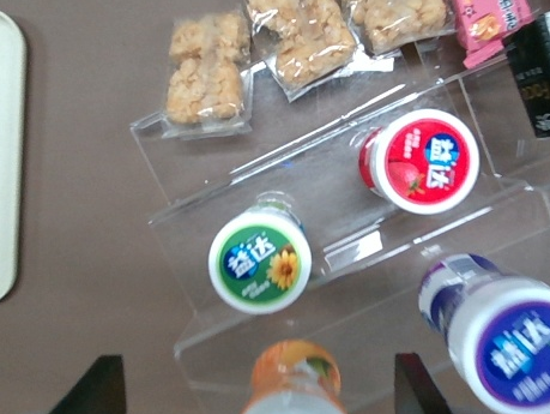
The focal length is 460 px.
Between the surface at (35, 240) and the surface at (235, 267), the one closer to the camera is the surface at (235, 267).
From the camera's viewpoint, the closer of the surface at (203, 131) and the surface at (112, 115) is the surface at (203, 131).
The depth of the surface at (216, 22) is fifteen inches.
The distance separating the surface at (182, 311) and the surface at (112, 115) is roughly seven inches.
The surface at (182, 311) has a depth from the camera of seventeen inches.
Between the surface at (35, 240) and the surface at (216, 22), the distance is ten inches.
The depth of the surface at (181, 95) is fourteen inches.
